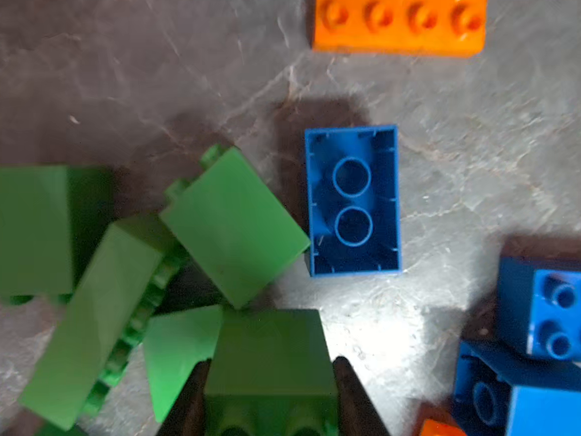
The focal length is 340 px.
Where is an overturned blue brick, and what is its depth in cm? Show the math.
Location: (353, 200)
Edges: (307, 203), (399, 199)
Size in the image = √((399 − 307)² + (203 − 199)²) = 92 px
Real size ≈ 3.2 cm
Distance = focal length × real size / size in the image = 340 × 3.2 / 92 = 11.8 cm
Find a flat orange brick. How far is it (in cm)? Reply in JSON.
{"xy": [399, 0], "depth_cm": 12.5}
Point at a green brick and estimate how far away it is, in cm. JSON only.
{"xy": [269, 400], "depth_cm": 7.6}
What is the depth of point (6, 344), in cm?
14.1
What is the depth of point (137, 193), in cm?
13.8
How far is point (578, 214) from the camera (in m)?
0.14
